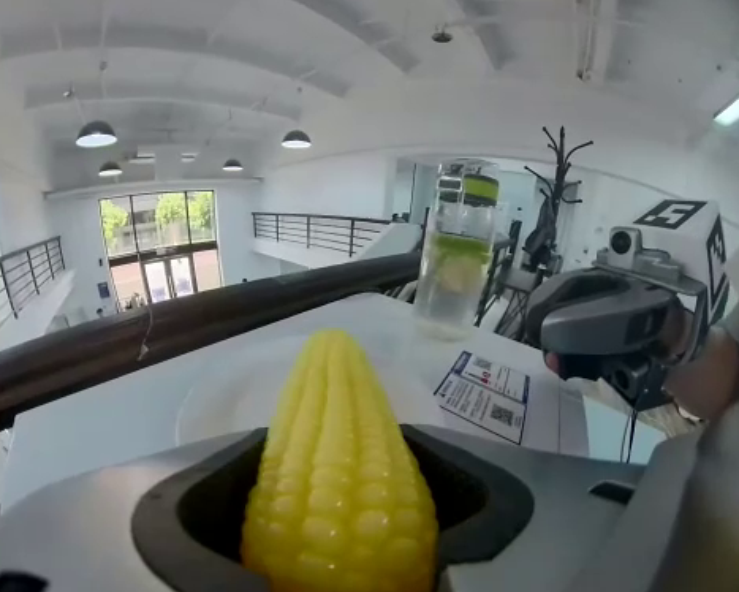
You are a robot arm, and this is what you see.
Say which is more distant from the camera: the point at (x=143, y=404) or the point at (x=138, y=360). Answer in a sentence. -> Seen from the camera, of the point at (x=143, y=404) and the point at (x=138, y=360) the further one is the point at (x=138, y=360).
Okay, how far behind the point at (x=260, y=402) does the point at (x=165, y=160) sit in meters? Answer in a sentence. -> The offset in depth of the point at (x=165, y=160) relative to the point at (x=260, y=402) is 3.825 meters.
What distance separates the point at (x=454, y=423) from the camera in meters? Answer in a sentence. -> The point at (x=454, y=423) sits 0.146 meters from the camera.
Quick one: depth of the point at (x=336, y=130) in meters? Answer in a sentence. -> The distance between the lens and the point at (x=336, y=130) is 4.540 meters.
Give me the direct distance from the point at (x=454, y=423) to the point at (x=336, y=130). [meters] Answer in a sentence. -> The 3D distance between the point at (x=454, y=423) and the point at (x=336, y=130) comes to 5.723 meters.
